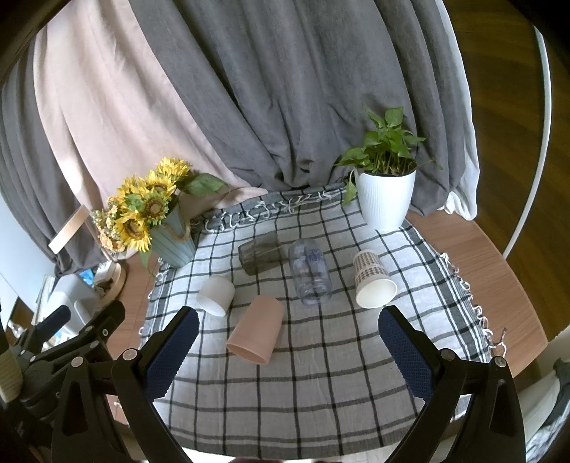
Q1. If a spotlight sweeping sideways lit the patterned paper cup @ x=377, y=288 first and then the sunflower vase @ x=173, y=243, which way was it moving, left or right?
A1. left

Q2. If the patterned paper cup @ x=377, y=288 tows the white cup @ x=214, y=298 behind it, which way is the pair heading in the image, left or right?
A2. right

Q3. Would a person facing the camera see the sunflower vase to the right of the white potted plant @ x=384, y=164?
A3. yes

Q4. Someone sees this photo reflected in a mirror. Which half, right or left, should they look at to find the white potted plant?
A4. left

